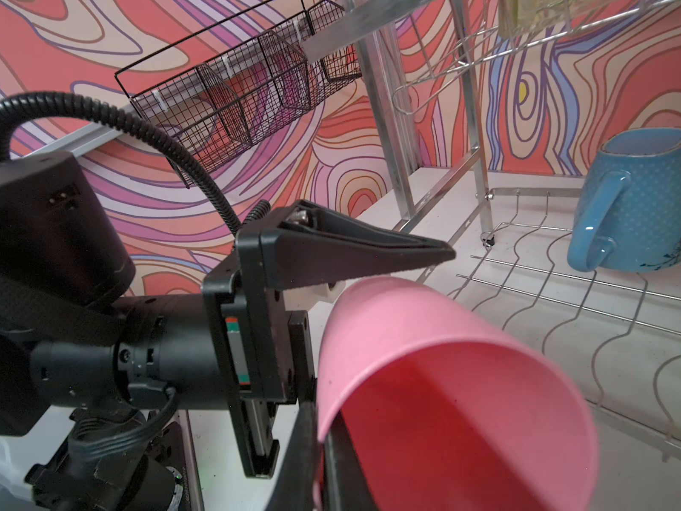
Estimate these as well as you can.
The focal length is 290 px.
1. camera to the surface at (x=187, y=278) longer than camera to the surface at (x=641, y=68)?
Yep
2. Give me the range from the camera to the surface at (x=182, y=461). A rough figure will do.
Roughly 35 centimetres
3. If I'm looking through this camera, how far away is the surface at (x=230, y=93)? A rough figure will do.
Roughly 50 centimetres
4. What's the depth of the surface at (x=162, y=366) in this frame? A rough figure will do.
Roughly 12 centimetres
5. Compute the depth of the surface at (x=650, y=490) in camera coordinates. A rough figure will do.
Roughly 23 centimetres
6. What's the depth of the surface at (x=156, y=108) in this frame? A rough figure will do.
Roughly 44 centimetres
